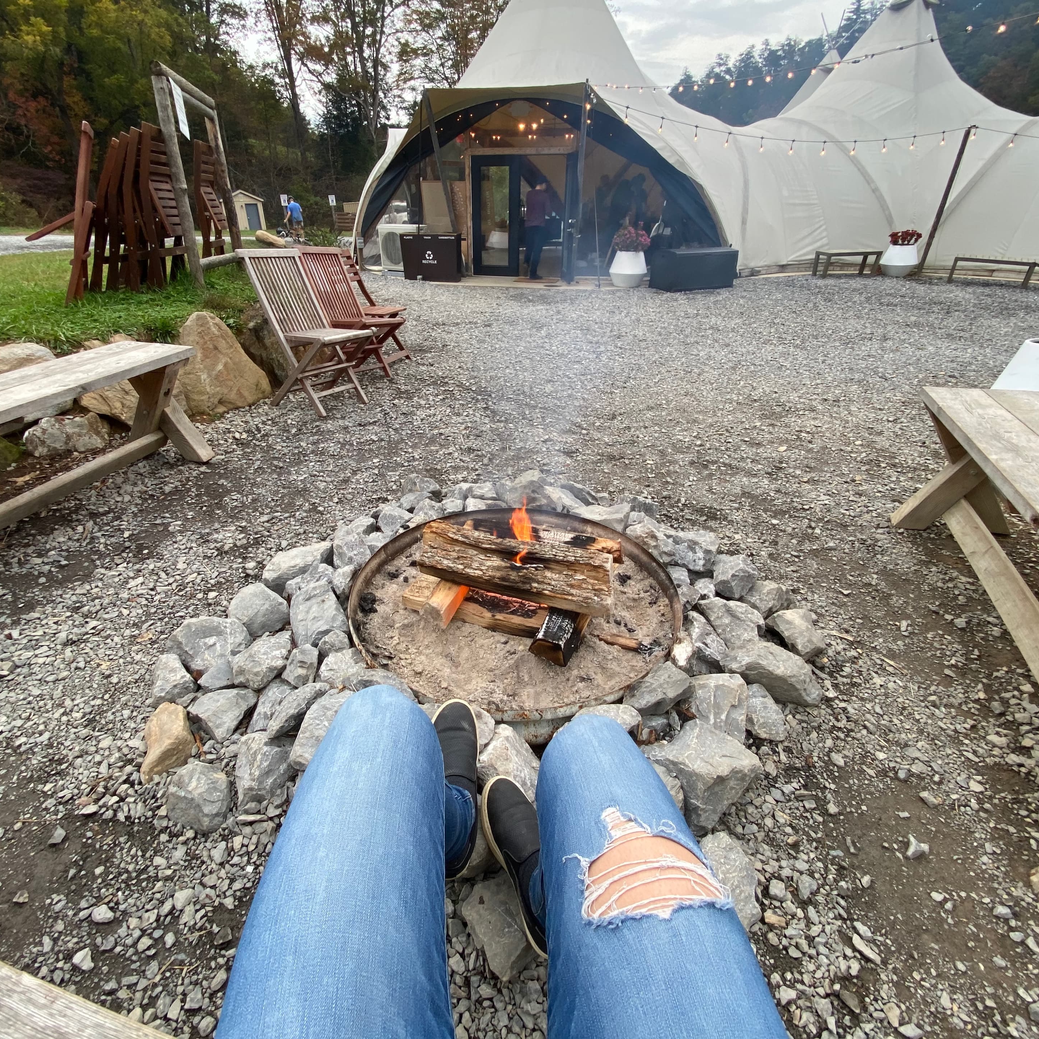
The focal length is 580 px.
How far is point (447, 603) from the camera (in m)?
2.10
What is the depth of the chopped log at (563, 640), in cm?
198.3
